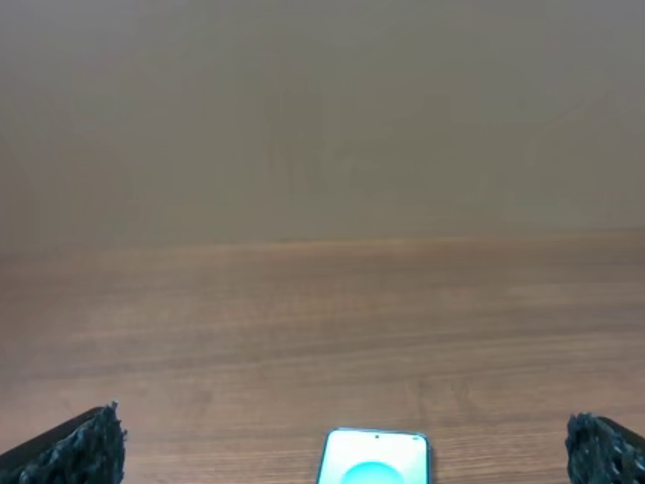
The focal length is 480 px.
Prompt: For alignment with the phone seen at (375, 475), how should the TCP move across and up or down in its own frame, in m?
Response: It's 0.012 m right and 0.177 m down in the gripper's frame.

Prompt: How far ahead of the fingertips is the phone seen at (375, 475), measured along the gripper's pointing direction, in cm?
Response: Roughly 14.1 cm ahead of the tips.

